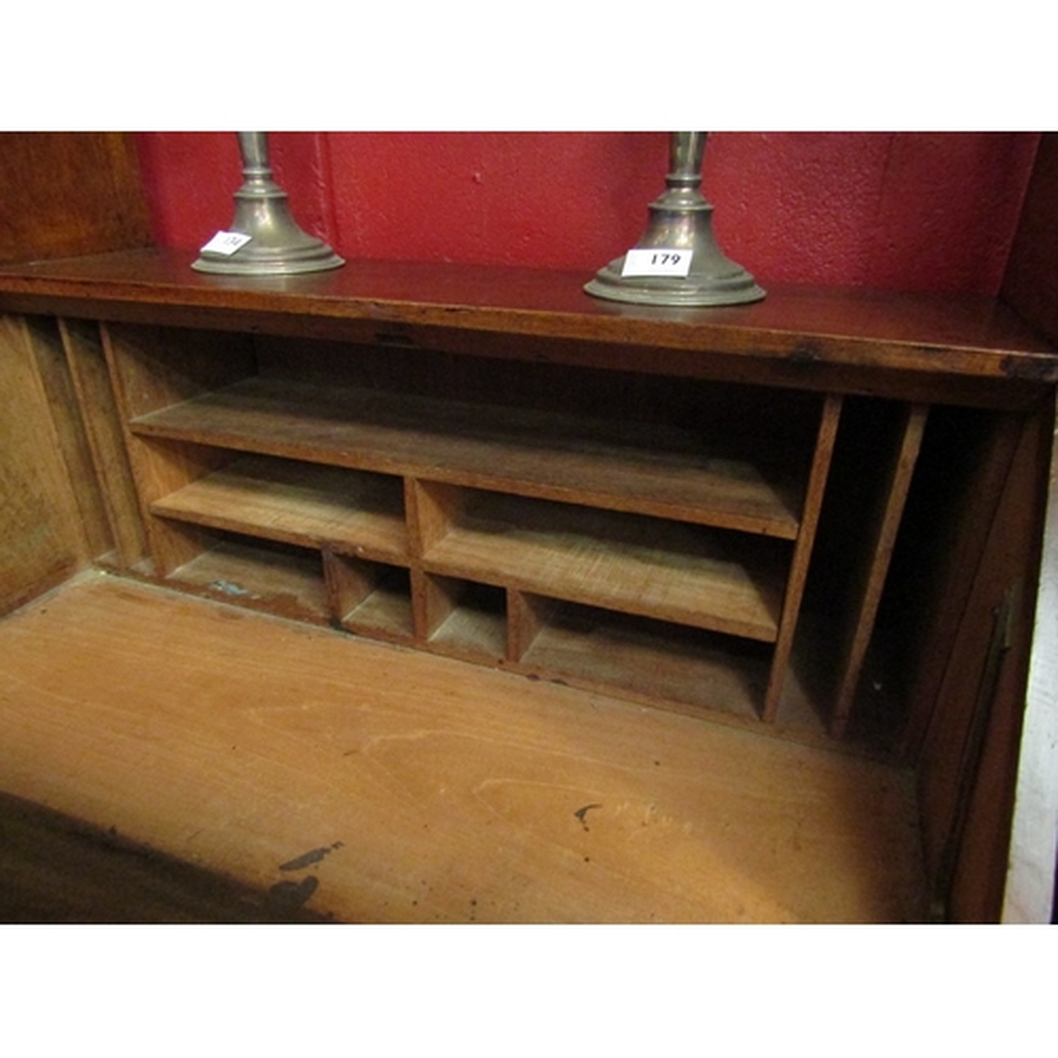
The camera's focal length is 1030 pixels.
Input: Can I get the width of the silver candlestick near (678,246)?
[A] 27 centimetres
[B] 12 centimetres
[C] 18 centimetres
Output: B
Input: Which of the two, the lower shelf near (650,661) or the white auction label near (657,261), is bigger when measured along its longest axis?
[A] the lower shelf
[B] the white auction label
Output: A
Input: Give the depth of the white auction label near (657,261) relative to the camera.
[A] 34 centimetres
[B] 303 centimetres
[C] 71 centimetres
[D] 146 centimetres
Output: C
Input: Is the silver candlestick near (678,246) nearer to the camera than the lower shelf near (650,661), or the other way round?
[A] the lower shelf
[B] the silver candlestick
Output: B
